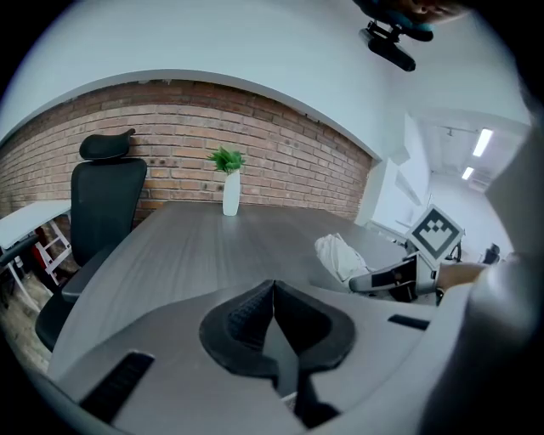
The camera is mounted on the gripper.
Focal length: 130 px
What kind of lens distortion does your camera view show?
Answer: Strong fisheye distortion with dark corners.
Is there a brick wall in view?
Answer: Yes, behind the table.
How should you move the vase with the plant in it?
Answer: Grip the vase gently around its body and keep it upright so it doesn't tip over.
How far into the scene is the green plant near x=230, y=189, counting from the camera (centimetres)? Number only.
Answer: 53.3
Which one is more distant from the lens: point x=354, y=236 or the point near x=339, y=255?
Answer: point x=354, y=236
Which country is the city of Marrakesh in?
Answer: Morocco.
